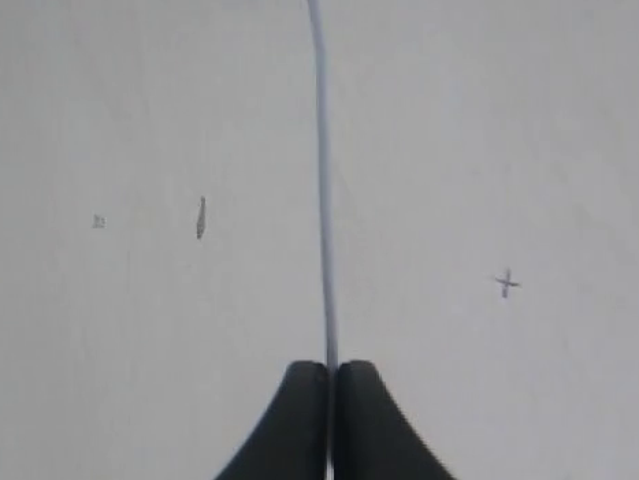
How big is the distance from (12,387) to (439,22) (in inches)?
7.17

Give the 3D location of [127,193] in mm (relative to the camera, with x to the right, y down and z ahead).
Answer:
(-61, -15, 216)

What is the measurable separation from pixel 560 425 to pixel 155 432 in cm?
14.1

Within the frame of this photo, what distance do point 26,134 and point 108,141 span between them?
0.081 feet

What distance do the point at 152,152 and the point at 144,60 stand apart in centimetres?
2.8

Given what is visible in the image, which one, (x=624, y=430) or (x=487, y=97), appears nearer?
(x=487, y=97)

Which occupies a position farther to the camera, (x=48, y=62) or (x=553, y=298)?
(x=553, y=298)

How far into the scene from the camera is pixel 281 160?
0.216 metres

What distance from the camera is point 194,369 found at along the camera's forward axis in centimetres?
23.0

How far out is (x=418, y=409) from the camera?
23.7cm

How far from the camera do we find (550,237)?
0.226m

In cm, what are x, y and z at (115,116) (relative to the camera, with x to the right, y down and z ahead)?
(-6.3, -3.8, 21.1)

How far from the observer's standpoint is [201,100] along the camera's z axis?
211mm

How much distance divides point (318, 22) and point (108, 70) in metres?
0.066

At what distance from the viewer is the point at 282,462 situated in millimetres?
84

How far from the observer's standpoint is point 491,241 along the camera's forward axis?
226mm

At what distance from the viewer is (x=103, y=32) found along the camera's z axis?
0.205 metres

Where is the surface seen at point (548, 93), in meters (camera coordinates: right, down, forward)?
(0.074, -0.047, 0.216)

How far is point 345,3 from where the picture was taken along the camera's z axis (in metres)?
0.207

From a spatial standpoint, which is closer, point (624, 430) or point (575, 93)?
point (575, 93)

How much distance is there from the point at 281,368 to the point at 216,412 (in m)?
0.027
